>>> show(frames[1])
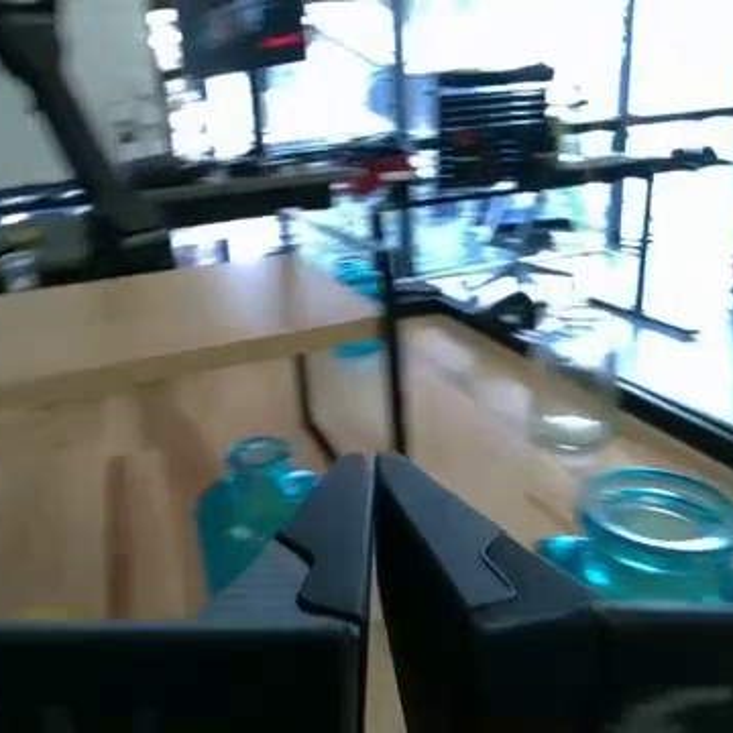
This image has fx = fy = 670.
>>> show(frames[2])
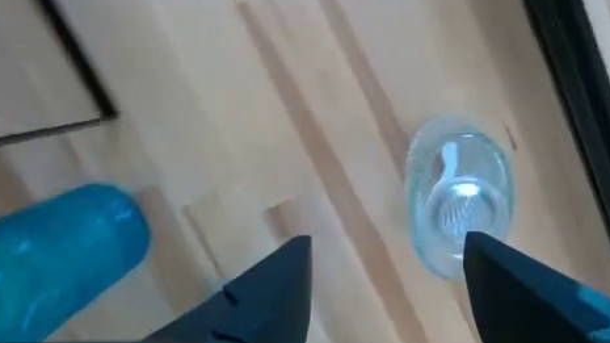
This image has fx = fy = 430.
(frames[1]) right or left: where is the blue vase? left
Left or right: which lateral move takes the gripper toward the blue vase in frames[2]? left
